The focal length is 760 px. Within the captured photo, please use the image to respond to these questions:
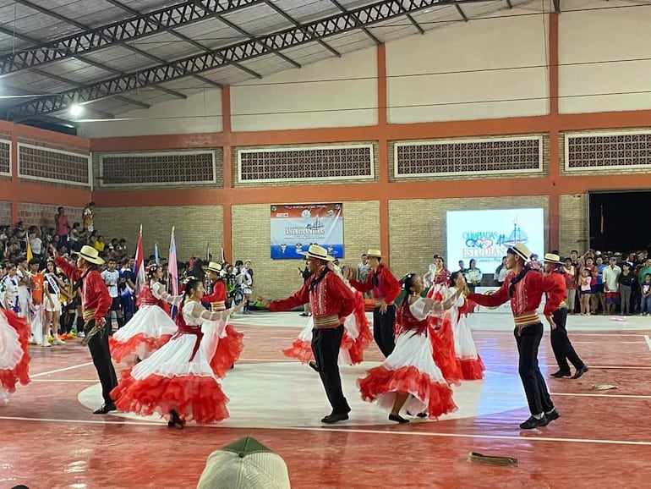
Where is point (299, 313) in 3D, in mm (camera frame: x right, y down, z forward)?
(-813, 2174, 23828)

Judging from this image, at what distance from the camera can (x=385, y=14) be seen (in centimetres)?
2150

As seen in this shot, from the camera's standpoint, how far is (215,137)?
2584 cm

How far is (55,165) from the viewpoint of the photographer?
24.7 meters

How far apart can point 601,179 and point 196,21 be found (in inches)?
508

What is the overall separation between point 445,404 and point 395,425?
0.53 meters

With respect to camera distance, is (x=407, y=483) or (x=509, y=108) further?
(x=509, y=108)

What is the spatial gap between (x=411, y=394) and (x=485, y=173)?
1752cm

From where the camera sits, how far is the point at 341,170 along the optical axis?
2502 centimetres

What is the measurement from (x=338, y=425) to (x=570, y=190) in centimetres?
1787

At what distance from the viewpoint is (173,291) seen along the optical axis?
42.0 feet

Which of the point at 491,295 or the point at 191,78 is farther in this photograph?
the point at 191,78

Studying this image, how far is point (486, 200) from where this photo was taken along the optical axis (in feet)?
78.1

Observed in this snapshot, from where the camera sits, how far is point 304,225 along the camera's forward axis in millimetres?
25156

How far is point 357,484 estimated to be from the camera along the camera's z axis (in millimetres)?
5434

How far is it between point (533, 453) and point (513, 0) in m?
19.7

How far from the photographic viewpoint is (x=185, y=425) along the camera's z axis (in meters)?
7.42

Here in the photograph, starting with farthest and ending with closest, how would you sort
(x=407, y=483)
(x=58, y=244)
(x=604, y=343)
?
(x=58, y=244) > (x=604, y=343) > (x=407, y=483)

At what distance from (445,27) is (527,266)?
18438mm

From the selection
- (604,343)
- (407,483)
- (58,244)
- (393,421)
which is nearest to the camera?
(407,483)

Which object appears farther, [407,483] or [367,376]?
[367,376]

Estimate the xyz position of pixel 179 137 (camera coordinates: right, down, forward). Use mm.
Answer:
(-5032, -3690, 26062)

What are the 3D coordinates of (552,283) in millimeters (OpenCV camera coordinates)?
(2154, 373, 7168)
